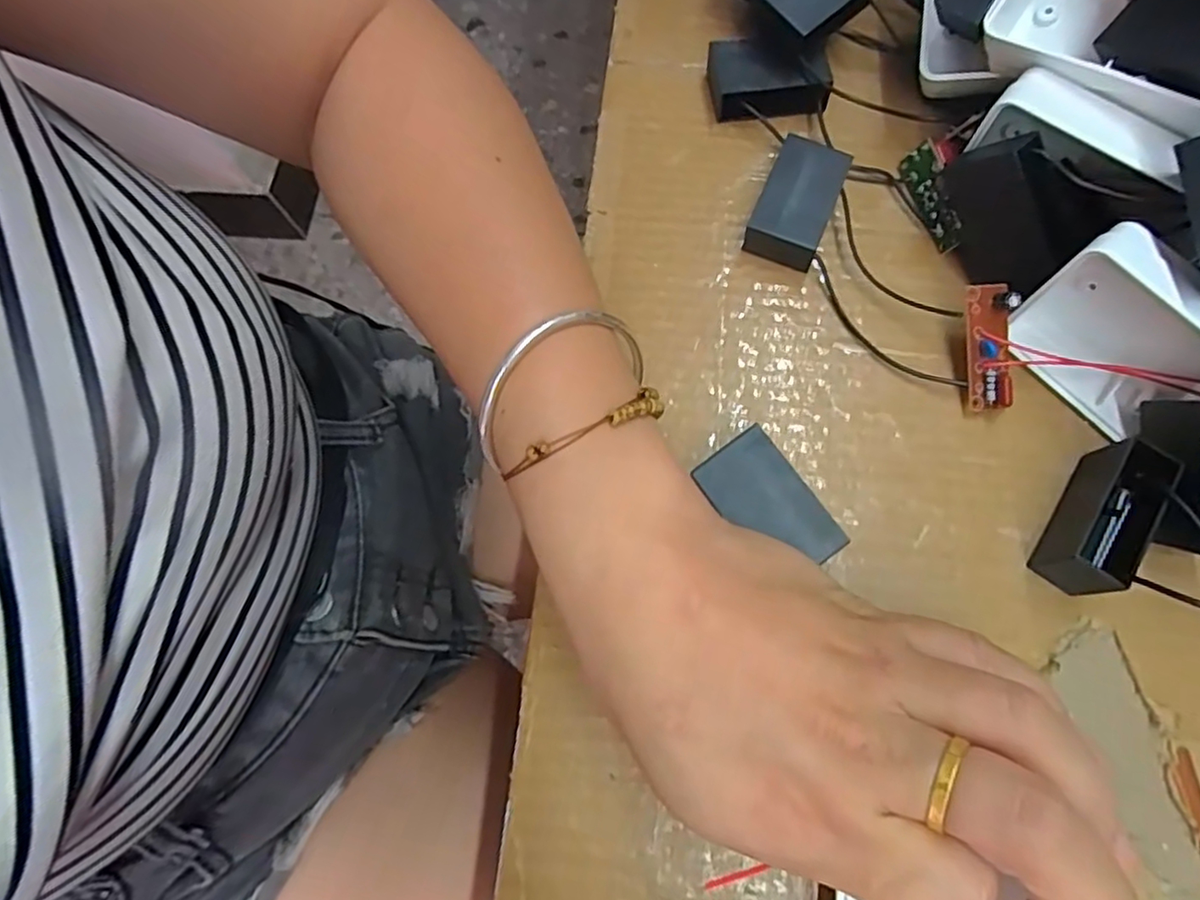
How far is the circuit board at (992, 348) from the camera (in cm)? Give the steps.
Edges: (987, 284), (989, 411)
True span: about 4.5 cm
Span in the image = sqrt((989 - 987)^2 + (411 - 284)^2) = 127 px
Focal length: about 670 px
Distance from the camera = focal length * true span / span in the image = 670 * 4.5 / 127 = 23.7 cm
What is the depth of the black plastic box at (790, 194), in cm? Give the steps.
Edges: (822, 143), (771, 261)
True span: about 5.1 cm
Span in the image = sqrt((822 - 771)^2 + (261 - 143)^2) = 129 px
Distance from the camera = focal length * true span / span in the image = 670 * 5.1 / 129 = 26.5 cm
